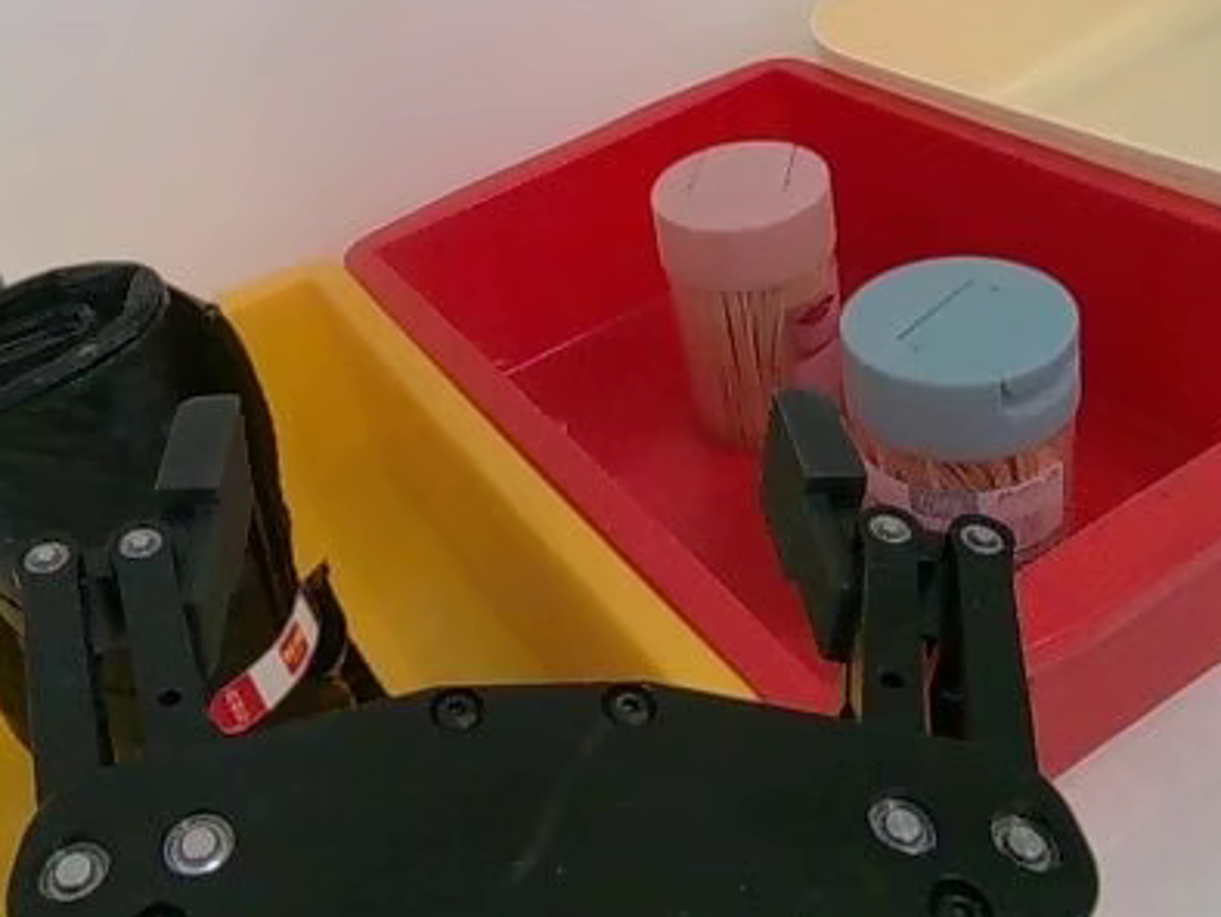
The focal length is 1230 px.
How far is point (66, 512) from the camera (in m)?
0.183
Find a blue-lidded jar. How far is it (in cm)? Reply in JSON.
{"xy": [959, 391], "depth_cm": 24.8}
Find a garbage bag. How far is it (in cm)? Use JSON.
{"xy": [44, 391], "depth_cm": 17.4}
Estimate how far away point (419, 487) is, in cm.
35.7
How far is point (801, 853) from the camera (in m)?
0.098
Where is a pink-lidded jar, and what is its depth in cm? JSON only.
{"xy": [748, 286], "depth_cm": 33.0}
